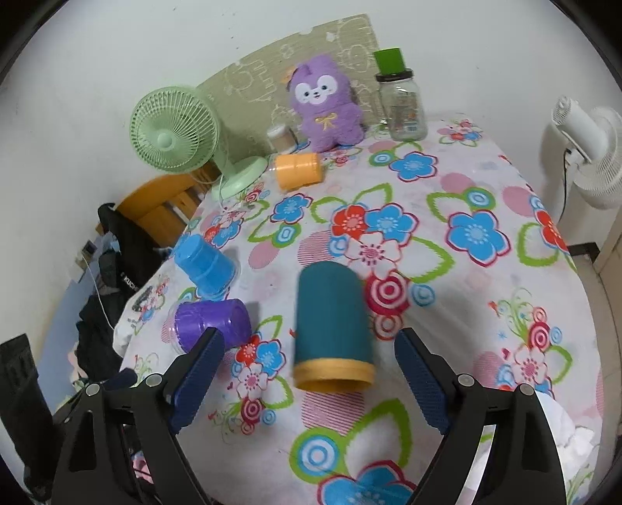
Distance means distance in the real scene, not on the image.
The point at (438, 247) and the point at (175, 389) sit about 26.5 centimetres from each other.
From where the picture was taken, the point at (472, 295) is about 19.1 centimetres away.
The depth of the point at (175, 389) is 6.7 centimetres.
